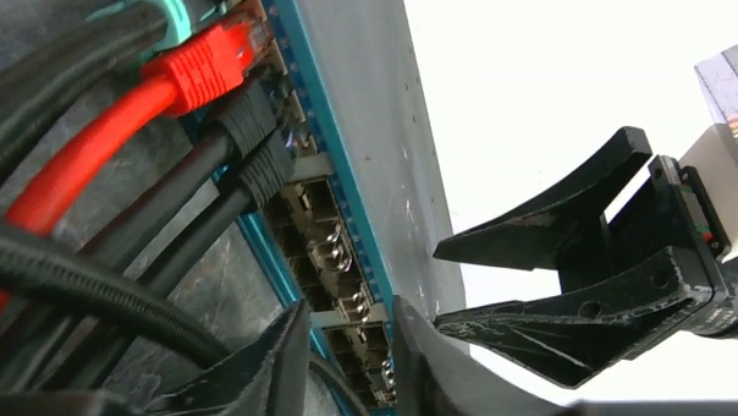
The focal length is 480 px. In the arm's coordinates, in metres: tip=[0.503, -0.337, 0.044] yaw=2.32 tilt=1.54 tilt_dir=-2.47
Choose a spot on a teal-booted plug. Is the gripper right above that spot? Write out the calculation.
Teal-booted plug: pixel (164, 9)
Spot straight below the gripper: (252, 325)
Error right in the picture ≈ -0.092 m
Error up in the picture ≈ 0.017 m
Picture right, in the arm's axes = (cos(yaw), sin(yaw)) = (cos(2.32), sin(2.32)) = (-0.681, 0.732)
Picture up, in the arm's axes = (-sin(yaw), cos(yaw)) = (-0.732, -0.681)
Move = error right × picture right + error up × picture up = -0.092 × (-0.681, 0.732) + 0.017 × (-0.732, -0.681) = (0.050, -0.079) m
Goal = tip + move = (0.503, -0.337) + (0.050, -0.079) = (0.553, -0.416) m
Length of the move = √(0.050² + (-0.079)²) = 0.093 m
Lined up (within 0.02 m)? 0.093 ≥ 0.02, so no
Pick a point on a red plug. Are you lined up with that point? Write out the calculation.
Red plug: pixel (207, 64)
Spot straight below the gripper: (252, 325)
Error right in the picture ≈ -0.079 m
Error up in the picture ≈ 0.020 m
Picture right, in the arm's axes = (cos(yaw), sin(yaw)) = (cos(2.32), sin(2.32)) = (-0.681, 0.732)
Picture up, in the arm's axes = (-sin(yaw), cos(yaw)) = (-0.732, -0.681)
Move = error right × picture right + error up × picture up = -0.079 × (-0.681, 0.732) + 0.020 × (-0.732, -0.681) = (0.039, -0.071) m
Goal = tip + move = (0.503, -0.337) + (0.039, -0.071) = (0.542, -0.408) m
Length of the move = √(0.039² + (-0.071)²) = 0.081 m
Lined up (within 0.02 m)? 0.081 ≥ 0.02, so no
